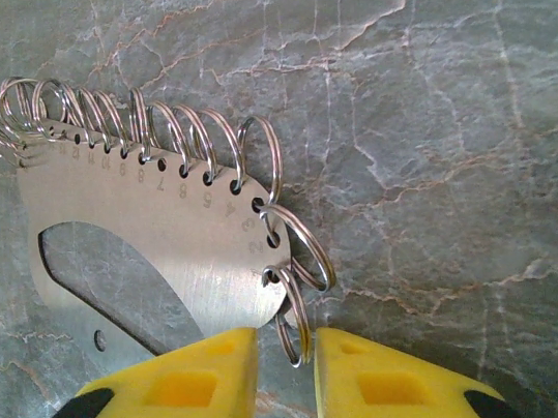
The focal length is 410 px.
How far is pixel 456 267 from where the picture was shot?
0.254ft

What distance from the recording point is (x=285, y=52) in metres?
0.098

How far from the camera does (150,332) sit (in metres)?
0.134

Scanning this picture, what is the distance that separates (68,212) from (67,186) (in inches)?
0.40

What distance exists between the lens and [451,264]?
0.255 feet

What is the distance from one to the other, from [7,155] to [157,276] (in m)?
0.118

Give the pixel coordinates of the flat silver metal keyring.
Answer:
[174,224]

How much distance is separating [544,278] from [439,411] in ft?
0.098

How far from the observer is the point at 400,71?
82mm

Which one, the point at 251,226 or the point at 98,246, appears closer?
the point at 251,226

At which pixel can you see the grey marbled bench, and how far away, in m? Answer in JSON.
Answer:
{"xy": [448, 156], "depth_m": 0.077}

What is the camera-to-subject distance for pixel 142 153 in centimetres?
12.8

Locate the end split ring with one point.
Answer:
(294, 330)

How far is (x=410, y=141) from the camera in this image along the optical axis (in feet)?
0.267

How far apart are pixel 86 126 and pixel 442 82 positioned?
0.405 ft

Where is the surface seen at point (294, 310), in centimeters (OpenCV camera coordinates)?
(0.4, 2.4, 9.6)

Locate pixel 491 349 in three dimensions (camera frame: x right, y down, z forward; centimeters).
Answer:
(3.9, 2.6, 7.4)

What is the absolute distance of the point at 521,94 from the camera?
69 mm

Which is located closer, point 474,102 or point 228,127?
point 474,102

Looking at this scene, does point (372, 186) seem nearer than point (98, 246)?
Yes
